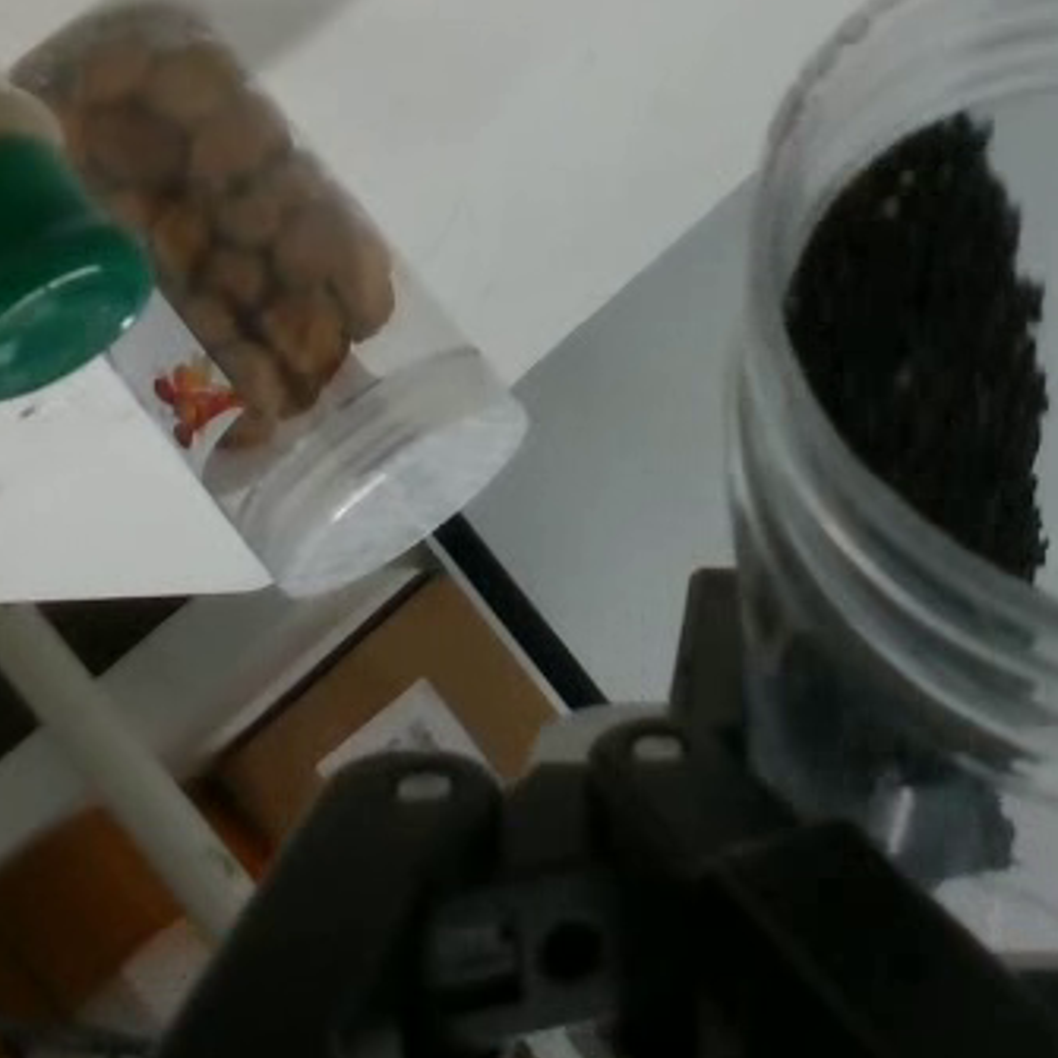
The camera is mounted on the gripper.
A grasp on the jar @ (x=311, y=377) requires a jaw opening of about 6.1 cm.
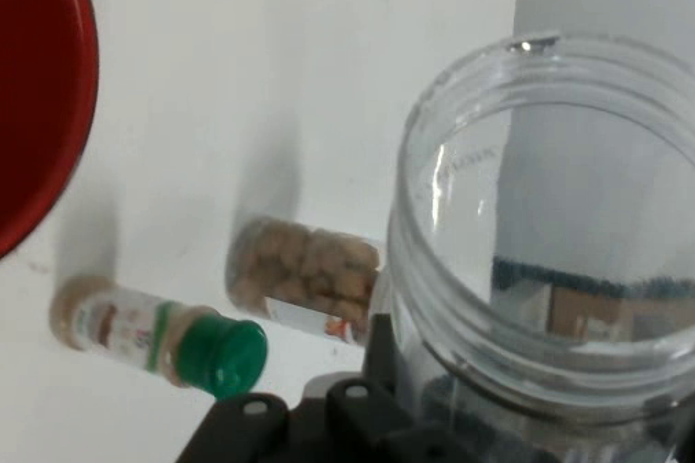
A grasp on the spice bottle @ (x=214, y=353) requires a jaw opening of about 3.2 cm.
